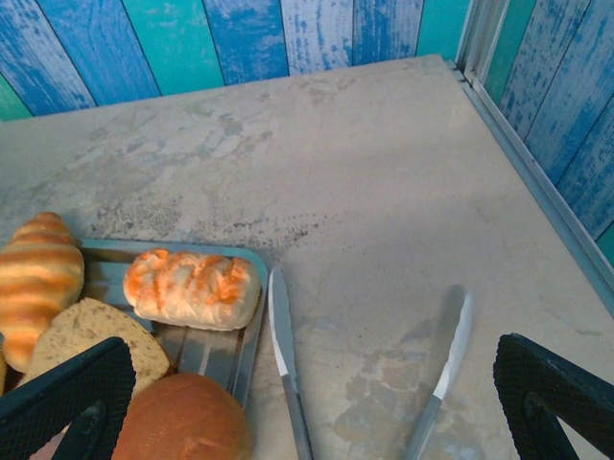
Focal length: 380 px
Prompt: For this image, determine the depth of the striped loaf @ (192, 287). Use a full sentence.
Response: The z-distance from the camera to the striped loaf @ (192, 287) is 29.2 centimetres.

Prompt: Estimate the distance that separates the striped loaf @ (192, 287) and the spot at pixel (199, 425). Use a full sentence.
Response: The estimated distance from the spot at pixel (199, 425) to the striped loaf @ (192, 287) is 10.0 centimetres.

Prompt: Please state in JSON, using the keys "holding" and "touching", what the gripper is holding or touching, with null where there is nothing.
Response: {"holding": null, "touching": null}

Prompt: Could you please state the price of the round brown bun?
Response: The price of the bun cannot be determined from the photo.

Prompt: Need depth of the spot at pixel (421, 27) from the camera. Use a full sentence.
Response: Relative to the camera, the spot at pixel (421, 27) sits at a depth of 52.3 centimetres.

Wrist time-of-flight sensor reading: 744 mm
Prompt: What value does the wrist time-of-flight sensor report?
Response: The wrist time-of-flight sensor reports 744 mm.

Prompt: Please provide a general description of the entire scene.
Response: The photo shows a worn, greyish surface bordered by blue and teal panels with a wood-plank appearance. At the lower left, several bread items rest in and around a tray, and two knives lie to the right of it. Two dark gripper fingers extend into view from the lower corners.

